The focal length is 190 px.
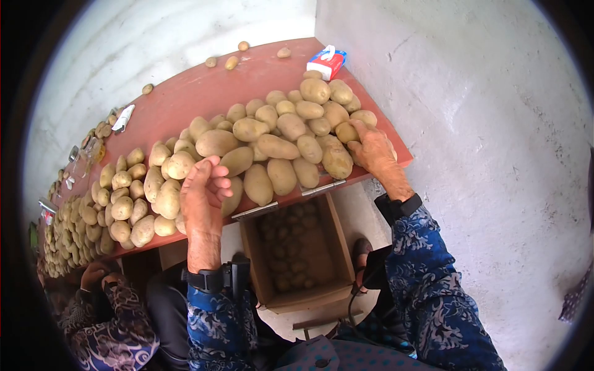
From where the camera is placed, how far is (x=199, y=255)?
7.96 inches

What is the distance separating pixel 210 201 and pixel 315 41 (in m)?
0.838

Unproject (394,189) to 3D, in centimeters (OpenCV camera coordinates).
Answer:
(12.9, -0.4, 29.0)

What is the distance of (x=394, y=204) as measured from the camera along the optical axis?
30.6cm

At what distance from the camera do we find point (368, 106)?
20.68 inches

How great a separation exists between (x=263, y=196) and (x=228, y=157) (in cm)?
10.2

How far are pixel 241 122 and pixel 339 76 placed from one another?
411mm

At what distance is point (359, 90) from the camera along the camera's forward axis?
0.545 meters

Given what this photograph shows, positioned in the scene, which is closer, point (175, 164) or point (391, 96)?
point (175, 164)

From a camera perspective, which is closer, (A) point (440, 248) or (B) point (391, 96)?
(A) point (440, 248)

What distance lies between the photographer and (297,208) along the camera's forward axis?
741 mm

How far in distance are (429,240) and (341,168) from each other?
221 millimetres

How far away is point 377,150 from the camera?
31.4 cm

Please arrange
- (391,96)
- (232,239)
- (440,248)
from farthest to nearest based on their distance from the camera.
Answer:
1. (232,239)
2. (391,96)
3. (440,248)

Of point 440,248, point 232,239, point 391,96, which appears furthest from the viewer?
point 232,239

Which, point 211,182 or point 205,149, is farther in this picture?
point 205,149

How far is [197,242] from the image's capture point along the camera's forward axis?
20.1 cm

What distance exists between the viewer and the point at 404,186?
0.291m

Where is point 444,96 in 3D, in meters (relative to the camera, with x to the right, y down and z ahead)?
(0.278, -0.204, 0.298)

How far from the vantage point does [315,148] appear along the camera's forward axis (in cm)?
37.0

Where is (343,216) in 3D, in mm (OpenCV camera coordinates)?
(126, 110, 827)

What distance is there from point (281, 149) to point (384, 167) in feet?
0.623

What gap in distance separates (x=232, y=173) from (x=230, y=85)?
0.390m
